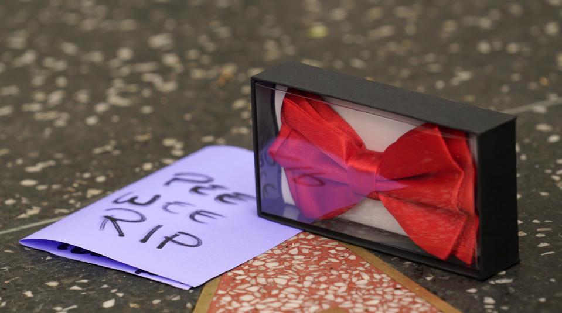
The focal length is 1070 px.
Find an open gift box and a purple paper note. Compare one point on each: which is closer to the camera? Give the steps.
Open gift box: pixel (387, 168), depth ≈ 51.5 cm
Purple paper note: pixel (172, 223), depth ≈ 57.2 cm
Depths: 51.5 < 57.2
Closer: open gift box
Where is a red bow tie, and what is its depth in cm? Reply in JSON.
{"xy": [384, 177], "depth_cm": 51.7}
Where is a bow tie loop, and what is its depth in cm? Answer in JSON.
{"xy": [364, 173], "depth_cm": 52.2}
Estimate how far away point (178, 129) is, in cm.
71.3
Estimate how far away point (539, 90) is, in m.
0.73
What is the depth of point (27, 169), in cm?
65.9
